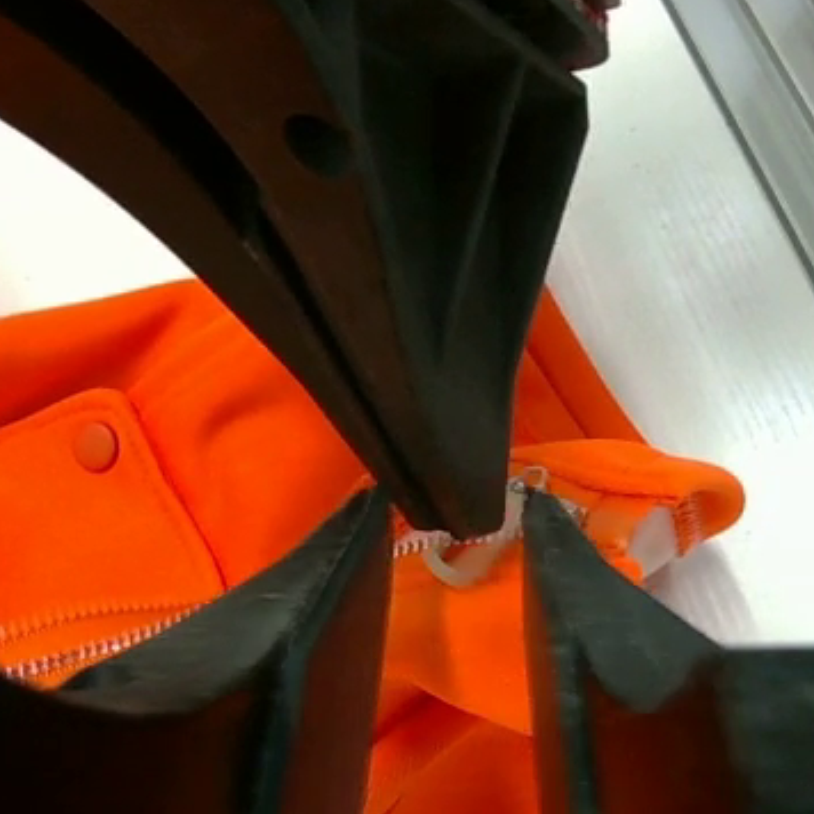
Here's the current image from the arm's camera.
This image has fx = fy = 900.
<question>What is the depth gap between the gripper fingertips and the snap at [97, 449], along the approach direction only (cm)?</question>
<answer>8.4 cm</answer>
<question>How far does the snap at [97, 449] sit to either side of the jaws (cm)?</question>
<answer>left 11.4 cm</answer>
